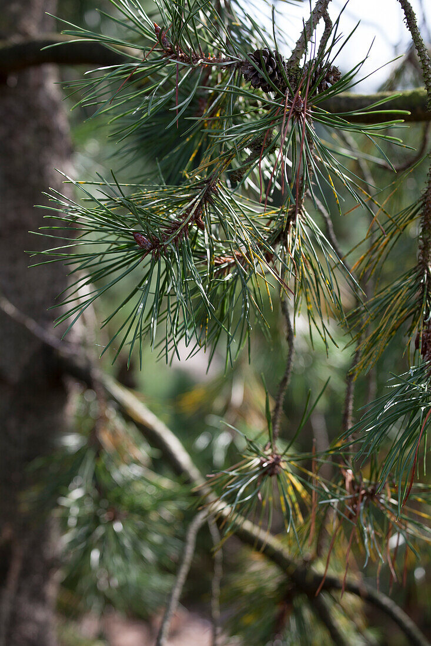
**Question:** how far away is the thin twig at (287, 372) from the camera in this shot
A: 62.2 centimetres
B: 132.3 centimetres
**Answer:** A: 62.2 centimetres

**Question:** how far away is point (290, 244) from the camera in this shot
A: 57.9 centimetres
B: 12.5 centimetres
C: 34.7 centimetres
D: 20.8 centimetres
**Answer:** A: 57.9 centimetres

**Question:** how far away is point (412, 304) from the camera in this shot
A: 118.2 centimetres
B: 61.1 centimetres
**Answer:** B: 61.1 centimetres

